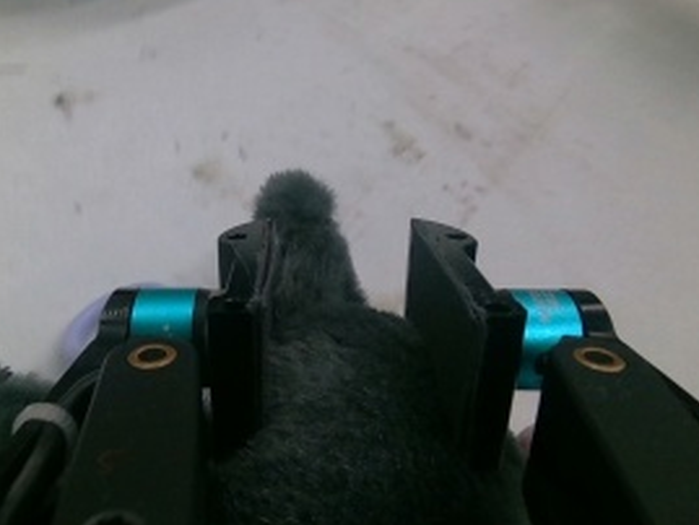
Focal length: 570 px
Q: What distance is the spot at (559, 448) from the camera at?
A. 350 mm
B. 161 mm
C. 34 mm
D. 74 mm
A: D.
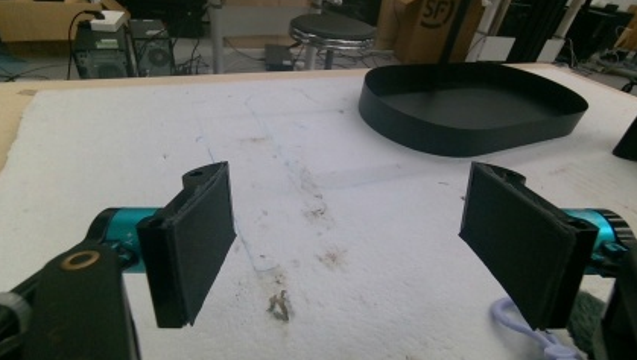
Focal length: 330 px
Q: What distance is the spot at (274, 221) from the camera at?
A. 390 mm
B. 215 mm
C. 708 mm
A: B.
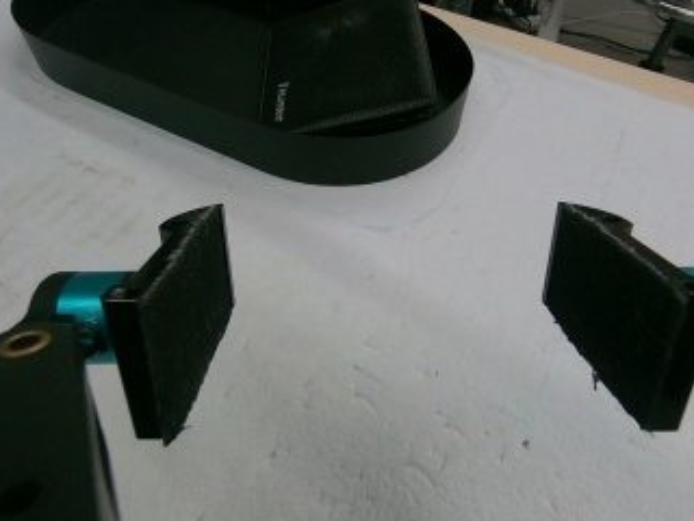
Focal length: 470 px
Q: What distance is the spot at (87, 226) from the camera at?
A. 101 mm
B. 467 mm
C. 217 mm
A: C.
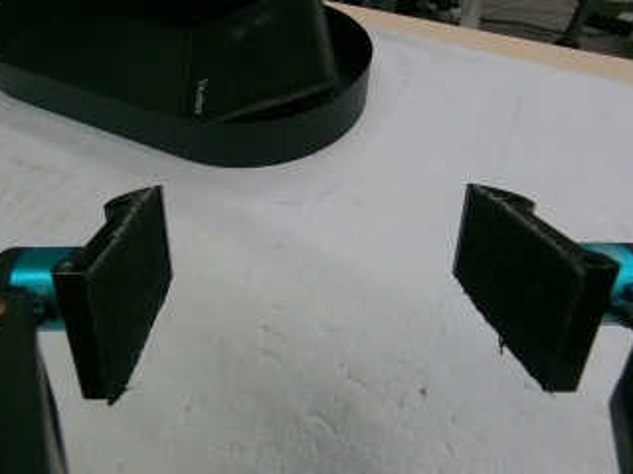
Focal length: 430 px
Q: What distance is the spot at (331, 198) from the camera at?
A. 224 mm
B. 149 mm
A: A.
